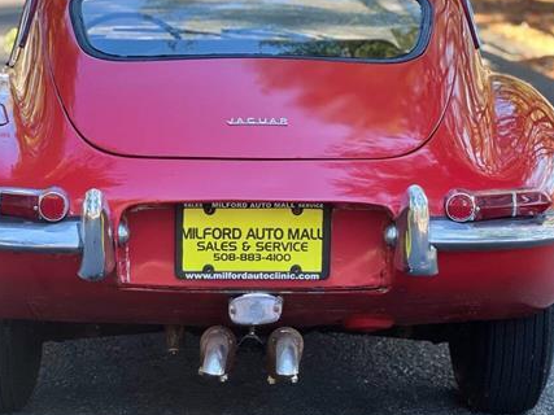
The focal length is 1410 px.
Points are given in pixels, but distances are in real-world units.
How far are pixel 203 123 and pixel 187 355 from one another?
4.62 ft

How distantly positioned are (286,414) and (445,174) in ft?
3.64

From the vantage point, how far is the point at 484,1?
1757 centimetres

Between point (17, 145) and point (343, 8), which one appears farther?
point (343, 8)

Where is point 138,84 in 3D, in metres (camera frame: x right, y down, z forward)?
(-0.44, -0.38, 4.40)

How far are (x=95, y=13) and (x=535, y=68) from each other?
28.7 ft

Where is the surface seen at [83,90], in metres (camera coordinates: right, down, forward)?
(-0.60, -0.37, 4.38)

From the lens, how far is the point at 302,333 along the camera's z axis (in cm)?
464

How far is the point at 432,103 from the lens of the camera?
4.41 metres

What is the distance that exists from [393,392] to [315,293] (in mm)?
1049

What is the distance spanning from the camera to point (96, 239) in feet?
12.9

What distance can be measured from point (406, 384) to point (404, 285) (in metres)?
1.08

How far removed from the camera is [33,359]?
4.66m

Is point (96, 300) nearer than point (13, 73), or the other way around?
point (96, 300)

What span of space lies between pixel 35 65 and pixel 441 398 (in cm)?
181

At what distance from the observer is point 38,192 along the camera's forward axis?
4038 millimetres

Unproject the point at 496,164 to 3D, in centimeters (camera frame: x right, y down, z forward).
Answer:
(66, -13, 424)

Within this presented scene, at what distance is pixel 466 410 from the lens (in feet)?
15.9

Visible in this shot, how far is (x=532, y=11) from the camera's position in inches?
663

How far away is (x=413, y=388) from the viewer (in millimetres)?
5033

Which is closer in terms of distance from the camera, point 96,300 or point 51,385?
point 96,300
